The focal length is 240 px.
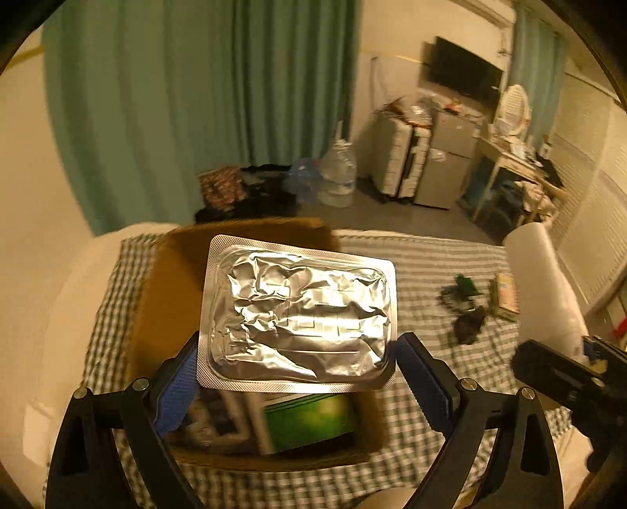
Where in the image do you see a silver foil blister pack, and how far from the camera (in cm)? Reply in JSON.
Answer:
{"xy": [297, 313], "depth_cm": 10.8}

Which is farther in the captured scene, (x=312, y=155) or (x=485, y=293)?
(x=312, y=155)

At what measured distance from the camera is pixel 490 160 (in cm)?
135.9

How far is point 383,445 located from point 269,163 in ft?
6.91

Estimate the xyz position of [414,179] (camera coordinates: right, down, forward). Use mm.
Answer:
(798, -639, 1522)

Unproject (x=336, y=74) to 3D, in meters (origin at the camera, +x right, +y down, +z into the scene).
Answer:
(0.242, -1.424, 1.340)

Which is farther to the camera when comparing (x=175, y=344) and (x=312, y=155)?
(x=312, y=155)

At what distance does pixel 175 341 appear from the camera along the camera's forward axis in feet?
0.87

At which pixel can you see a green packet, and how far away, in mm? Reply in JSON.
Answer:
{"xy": [309, 422], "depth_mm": 188}

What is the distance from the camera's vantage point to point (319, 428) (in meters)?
0.19

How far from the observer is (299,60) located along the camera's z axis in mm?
1270

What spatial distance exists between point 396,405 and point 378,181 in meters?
1.67

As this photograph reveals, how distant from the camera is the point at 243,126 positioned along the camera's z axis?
1613 mm

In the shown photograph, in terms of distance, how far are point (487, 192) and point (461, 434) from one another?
2.14 m

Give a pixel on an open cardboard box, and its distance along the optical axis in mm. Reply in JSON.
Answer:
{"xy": [156, 297], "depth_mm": 234}

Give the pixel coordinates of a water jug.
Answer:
[336, 172]

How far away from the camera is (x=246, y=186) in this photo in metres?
1.60

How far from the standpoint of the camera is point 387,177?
1534 millimetres

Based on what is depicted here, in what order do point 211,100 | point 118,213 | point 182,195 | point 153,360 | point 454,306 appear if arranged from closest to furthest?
1. point 153,360
2. point 454,306
3. point 118,213
4. point 182,195
5. point 211,100

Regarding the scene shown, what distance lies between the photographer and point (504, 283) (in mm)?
400

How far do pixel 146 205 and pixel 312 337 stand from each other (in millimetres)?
889
